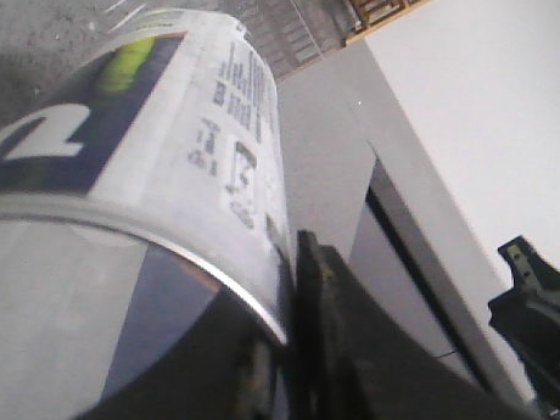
Check which of the spot at pixel 144,398 and the spot at pixel 118,318 is farther from the camera.
[A] the spot at pixel 118,318
[B] the spot at pixel 144,398
A
depth from camera for the spot at pixel 220,197
[A] 0.101 m
[B] 0.162 m
A
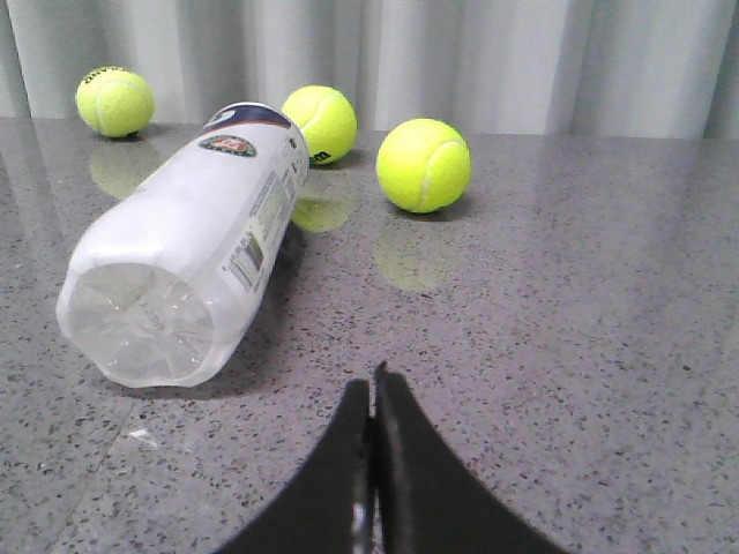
Check which of the spot at pixel 730,21 and the spot at pixel 179,481 is farther from the camera.
[A] the spot at pixel 179,481
[B] the spot at pixel 730,21
B
depth from camera for the spot at pixel 188,174
[A] 0.179 m
[B] 0.365 m
[C] 0.256 m
[D] 0.522 m
C
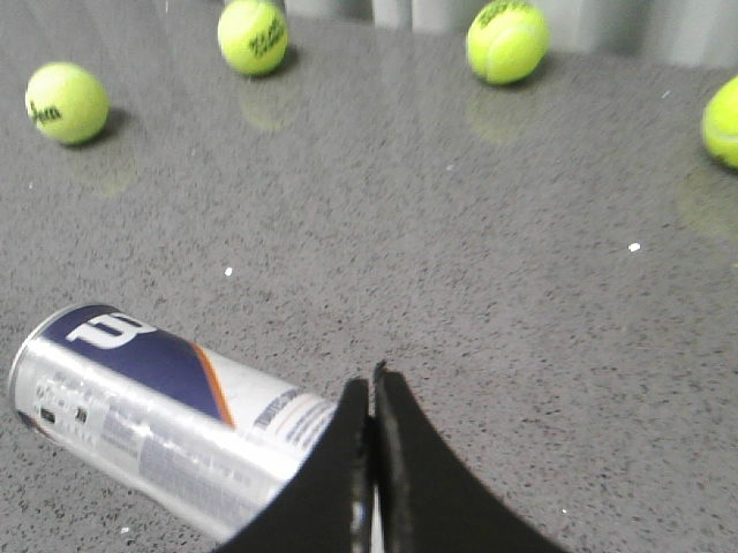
Check which of the spot at pixel 93,494 and the spot at pixel 368,138 is farther from the camera.
[A] the spot at pixel 368,138
[B] the spot at pixel 93,494
A
depth from camera for the spot at pixel 400,74
[A] 0.276 m
[B] 1.144 m
[C] 2.330 m
[D] 0.562 m
D
